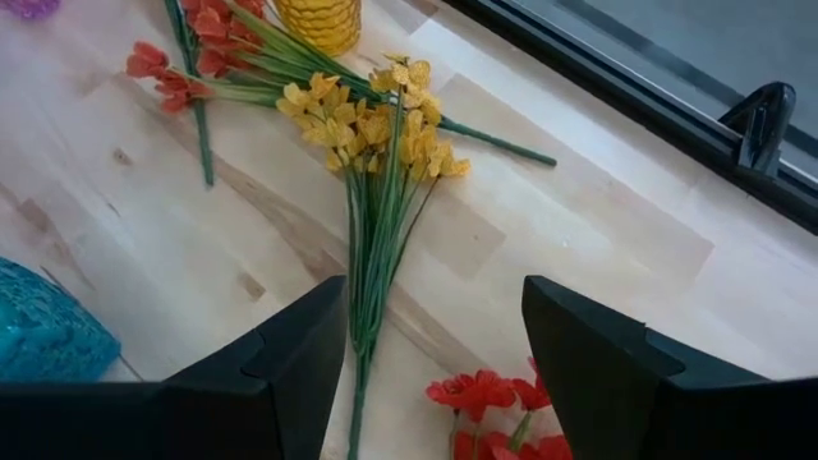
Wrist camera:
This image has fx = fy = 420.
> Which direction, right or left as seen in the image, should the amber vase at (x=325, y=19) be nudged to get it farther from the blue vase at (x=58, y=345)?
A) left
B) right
B)
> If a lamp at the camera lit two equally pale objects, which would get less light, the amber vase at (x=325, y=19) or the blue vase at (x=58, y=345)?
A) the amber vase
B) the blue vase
A)
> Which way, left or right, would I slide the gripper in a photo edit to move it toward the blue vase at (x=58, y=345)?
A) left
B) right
A)
